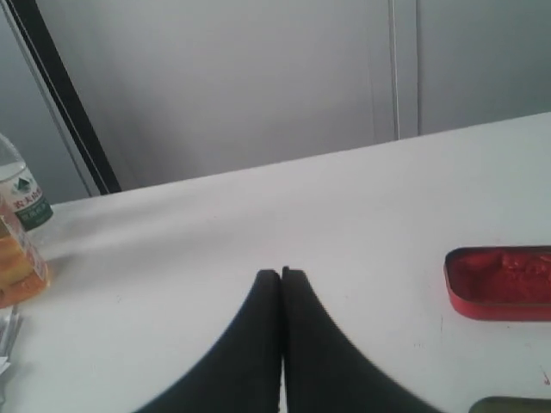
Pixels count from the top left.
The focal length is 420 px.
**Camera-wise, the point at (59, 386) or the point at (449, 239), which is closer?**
the point at (59, 386)

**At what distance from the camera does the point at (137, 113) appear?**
102.7cm

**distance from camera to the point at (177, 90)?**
99.7cm

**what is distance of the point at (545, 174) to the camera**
58.0cm

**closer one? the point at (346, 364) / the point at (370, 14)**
the point at (346, 364)

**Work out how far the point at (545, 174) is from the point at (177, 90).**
75.5cm

